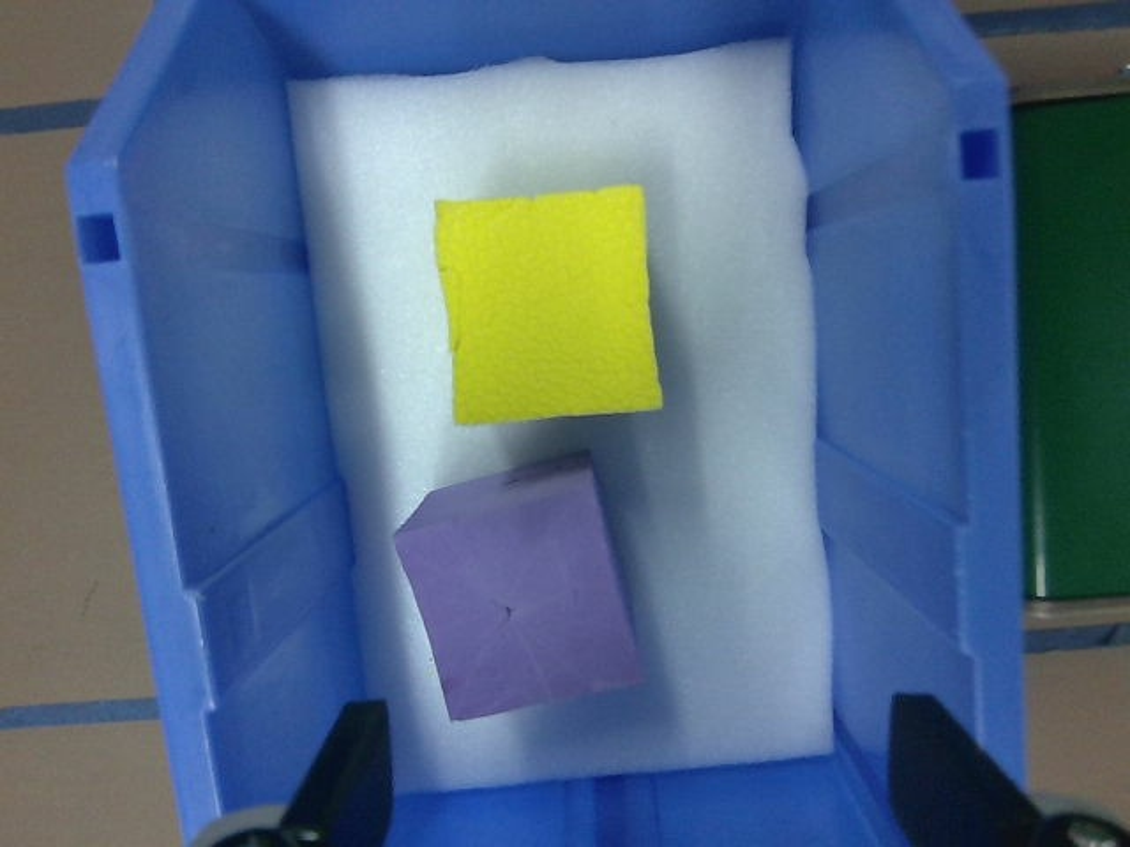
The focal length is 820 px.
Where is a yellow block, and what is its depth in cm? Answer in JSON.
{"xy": [548, 306], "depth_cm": 21.9}
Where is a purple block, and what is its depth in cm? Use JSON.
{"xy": [519, 584], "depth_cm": 23.5}
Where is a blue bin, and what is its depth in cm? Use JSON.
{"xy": [177, 442], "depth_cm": 19.5}
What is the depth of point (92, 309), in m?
0.18
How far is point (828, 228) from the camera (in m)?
0.25
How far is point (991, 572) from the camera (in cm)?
18.6
